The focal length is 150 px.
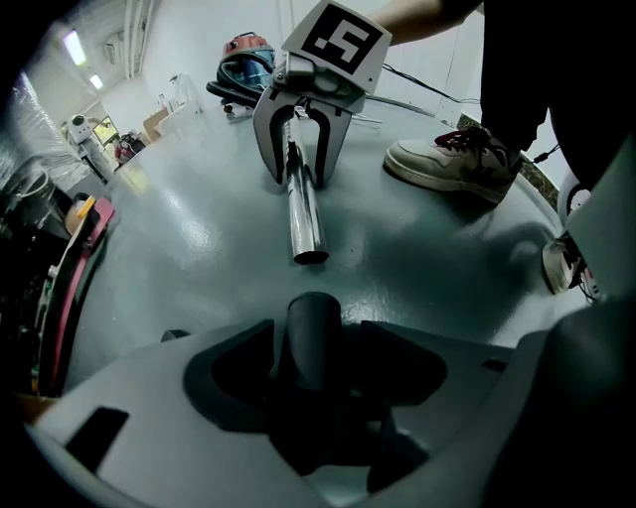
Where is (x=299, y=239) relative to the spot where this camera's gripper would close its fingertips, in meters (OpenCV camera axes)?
(-0.024, -0.063, 0.019)

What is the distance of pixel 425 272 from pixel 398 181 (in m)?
0.159

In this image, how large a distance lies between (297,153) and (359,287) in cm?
19.6

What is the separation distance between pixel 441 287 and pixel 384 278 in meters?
0.068

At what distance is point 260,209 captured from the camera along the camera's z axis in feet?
0.614

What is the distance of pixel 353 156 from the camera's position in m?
0.254

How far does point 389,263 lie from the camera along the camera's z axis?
147 mm

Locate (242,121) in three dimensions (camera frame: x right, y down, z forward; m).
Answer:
(-0.299, -0.516, 0.448)

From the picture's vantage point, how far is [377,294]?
0.431ft

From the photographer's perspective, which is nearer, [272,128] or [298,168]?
[272,128]

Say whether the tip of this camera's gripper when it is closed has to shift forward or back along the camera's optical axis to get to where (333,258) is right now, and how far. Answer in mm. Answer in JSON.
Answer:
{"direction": "forward", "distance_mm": 40}

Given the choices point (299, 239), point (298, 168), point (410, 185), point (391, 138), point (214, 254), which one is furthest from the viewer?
point (391, 138)

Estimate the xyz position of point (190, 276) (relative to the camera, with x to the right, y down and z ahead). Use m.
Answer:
(-0.148, 0.030, 0.142)

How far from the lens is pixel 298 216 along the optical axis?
0.459ft

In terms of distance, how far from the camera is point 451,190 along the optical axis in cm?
21.2

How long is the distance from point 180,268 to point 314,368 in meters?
0.191

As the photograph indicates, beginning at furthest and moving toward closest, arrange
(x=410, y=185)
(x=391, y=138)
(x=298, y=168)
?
(x=391, y=138)
(x=410, y=185)
(x=298, y=168)

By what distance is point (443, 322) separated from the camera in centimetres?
11.3

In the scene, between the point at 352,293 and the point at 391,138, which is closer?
the point at 352,293

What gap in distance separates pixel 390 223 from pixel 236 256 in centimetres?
18.4

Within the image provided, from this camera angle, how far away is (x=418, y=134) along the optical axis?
1.161ft

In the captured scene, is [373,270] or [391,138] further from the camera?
[391,138]

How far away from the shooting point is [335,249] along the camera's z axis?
15.6 centimetres

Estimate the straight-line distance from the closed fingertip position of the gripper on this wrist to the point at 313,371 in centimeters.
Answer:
4.6

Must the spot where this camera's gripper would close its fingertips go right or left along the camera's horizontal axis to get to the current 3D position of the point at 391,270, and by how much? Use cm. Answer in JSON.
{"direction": "right", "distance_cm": 6.6}

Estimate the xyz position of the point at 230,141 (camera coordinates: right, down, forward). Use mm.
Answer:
(-251, -313, 335)

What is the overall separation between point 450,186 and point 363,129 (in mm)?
285
